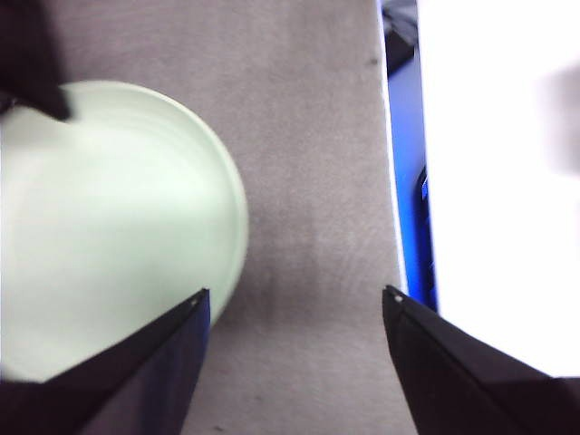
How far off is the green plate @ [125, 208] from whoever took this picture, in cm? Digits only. 27.3
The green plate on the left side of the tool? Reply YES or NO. YES.
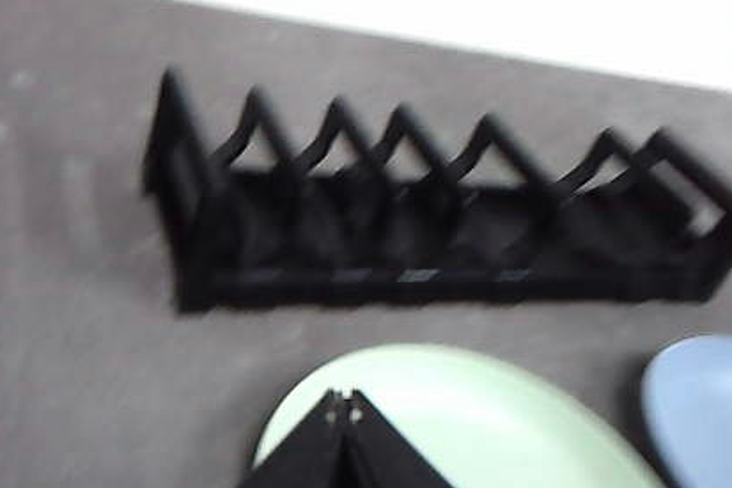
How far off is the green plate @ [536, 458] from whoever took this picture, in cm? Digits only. 40.0
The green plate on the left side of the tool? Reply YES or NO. NO.
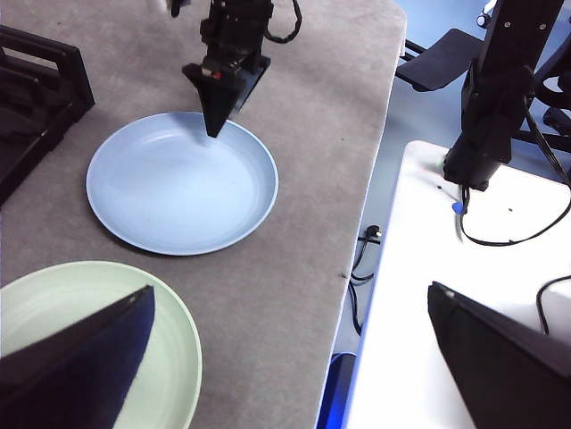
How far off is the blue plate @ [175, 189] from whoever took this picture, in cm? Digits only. 45.6
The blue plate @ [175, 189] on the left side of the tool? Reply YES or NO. YES.
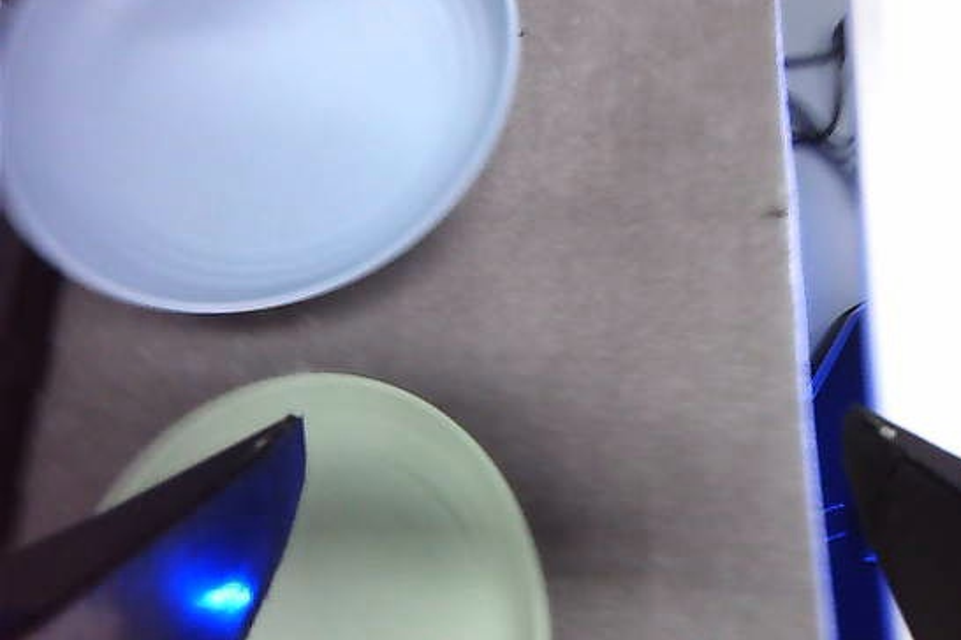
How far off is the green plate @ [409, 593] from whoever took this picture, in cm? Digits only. 31.8
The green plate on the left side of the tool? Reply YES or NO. YES.
